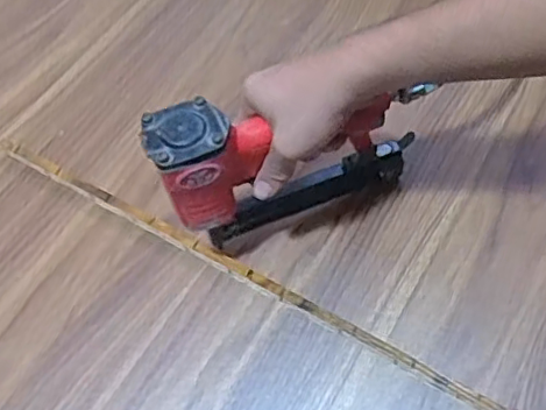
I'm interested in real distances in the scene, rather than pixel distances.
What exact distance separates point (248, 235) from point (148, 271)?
99mm

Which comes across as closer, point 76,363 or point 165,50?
point 76,363

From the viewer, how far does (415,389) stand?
56.4 centimetres

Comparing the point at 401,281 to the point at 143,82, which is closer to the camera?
the point at 401,281

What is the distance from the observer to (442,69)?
0.445 m

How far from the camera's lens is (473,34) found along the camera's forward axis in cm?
41.6

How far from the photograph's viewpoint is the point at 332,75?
1.545ft

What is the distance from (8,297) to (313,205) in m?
0.292

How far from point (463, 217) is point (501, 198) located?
0.044 m

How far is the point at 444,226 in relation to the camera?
63.5 centimetres

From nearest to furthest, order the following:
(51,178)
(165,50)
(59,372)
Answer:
(59,372), (51,178), (165,50)

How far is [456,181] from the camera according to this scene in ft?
2.151

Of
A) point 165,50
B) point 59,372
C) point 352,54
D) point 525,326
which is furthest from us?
point 165,50

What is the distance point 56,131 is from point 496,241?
0.478m

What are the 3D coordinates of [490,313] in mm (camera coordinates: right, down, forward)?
(197, 100, 587)

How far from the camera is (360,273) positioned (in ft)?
2.066

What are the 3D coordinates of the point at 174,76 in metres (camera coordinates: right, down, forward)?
(-0.110, -0.148, 0.787)

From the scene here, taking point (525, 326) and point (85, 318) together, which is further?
point (85, 318)

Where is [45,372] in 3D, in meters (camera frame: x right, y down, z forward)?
(-0.192, 0.144, 0.634)

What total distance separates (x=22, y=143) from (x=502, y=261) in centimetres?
51.2

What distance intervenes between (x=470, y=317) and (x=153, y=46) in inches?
19.02

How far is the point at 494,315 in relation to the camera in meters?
0.586

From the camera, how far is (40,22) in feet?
2.780
